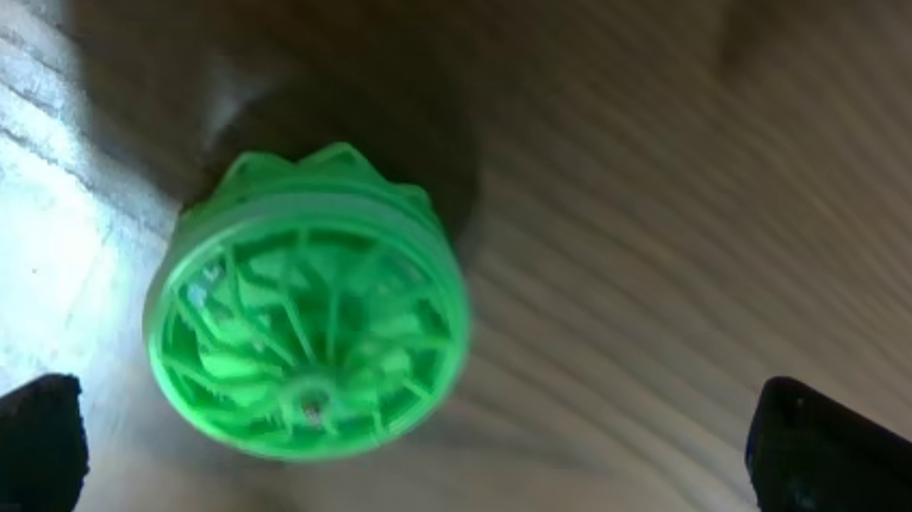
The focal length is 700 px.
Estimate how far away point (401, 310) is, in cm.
10.8
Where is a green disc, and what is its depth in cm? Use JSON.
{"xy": [308, 304], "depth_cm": 10.6}
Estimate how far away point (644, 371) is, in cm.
15.7
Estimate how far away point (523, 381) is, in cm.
15.3
